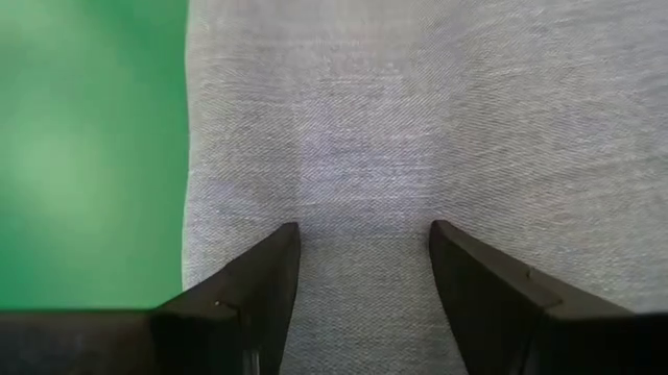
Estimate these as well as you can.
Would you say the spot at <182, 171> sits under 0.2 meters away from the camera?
yep
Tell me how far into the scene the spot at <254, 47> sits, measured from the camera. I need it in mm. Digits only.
137
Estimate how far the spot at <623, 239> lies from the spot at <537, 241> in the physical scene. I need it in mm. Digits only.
24
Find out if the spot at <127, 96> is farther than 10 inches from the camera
nope
